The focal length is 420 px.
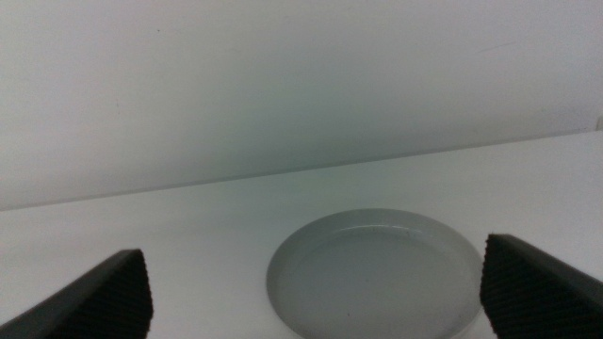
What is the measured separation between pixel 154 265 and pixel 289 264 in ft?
0.478

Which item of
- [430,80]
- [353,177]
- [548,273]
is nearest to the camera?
[548,273]

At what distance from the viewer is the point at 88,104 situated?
0.616 m

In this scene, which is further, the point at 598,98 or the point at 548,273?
the point at 598,98

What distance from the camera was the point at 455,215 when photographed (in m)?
0.472

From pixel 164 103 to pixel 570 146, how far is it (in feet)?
1.898

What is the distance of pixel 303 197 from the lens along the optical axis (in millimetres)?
549

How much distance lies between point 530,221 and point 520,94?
30.0 cm

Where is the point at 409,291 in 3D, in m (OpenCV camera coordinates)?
(0.100, 0.105, 0.376)

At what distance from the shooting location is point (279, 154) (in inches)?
26.67

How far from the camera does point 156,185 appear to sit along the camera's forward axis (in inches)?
26.84

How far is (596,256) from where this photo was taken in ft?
1.269

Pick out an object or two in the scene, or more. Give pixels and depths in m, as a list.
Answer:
- grey bowl (378,273): 0.401 m
- plain pale wall (282,85): 0.628 m

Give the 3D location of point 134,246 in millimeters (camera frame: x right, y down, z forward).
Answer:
(-184, 85, 489)

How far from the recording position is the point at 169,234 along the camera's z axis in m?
0.502

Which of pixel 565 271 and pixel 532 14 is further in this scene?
pixel 532 14

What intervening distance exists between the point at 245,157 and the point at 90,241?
0.256 metres

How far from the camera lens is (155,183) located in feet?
2.229
